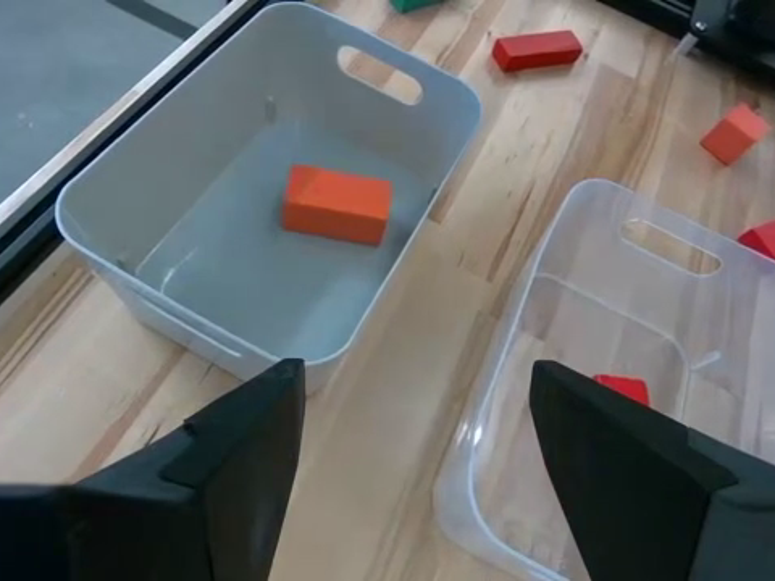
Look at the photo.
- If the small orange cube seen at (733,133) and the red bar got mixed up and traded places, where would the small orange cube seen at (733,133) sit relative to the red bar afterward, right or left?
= left
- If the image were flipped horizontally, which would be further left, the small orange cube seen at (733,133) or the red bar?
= the small orange cube
